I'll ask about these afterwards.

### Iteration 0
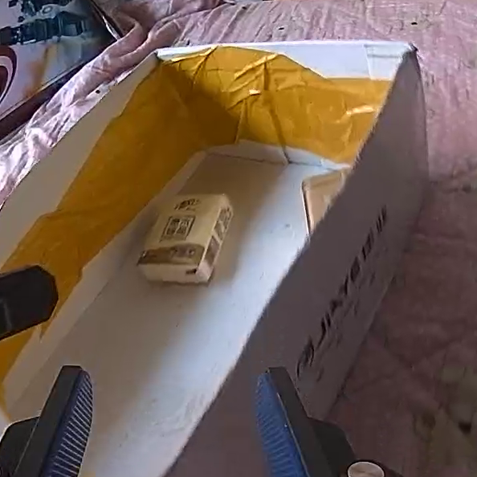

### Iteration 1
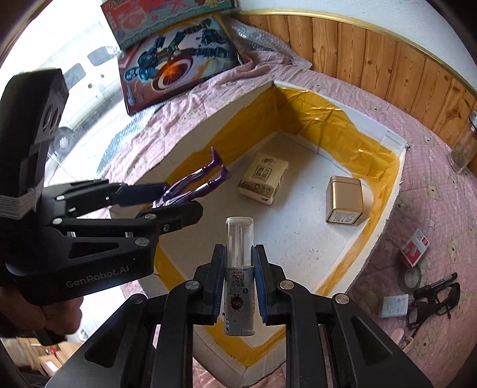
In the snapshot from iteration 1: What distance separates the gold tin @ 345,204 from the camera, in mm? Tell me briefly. Maybe 203 mm.
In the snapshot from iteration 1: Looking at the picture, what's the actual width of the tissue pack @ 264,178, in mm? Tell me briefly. That'd be about 55 mm.
